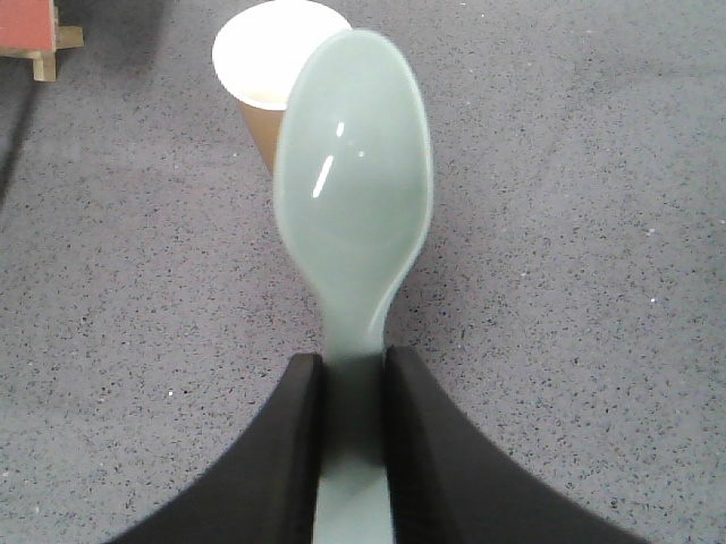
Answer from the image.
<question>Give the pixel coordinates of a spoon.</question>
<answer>(354, 192)</answer>
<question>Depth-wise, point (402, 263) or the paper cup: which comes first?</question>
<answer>point (402, 263)</answer>
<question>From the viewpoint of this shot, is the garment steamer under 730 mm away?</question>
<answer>not in this picture</answer>
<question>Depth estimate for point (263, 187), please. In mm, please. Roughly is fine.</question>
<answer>approximately 457 mm</answer>
